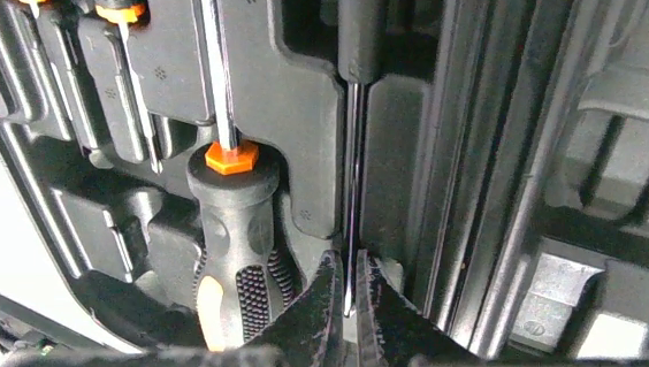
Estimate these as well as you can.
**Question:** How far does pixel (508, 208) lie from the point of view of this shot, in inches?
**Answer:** 4.0

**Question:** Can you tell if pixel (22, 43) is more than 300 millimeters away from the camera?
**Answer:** Nope

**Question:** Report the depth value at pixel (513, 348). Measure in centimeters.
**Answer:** 12.7

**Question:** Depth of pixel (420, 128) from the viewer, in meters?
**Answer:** 0.098

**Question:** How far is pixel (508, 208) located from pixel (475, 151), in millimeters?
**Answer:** 15

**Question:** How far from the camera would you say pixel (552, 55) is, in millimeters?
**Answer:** 81

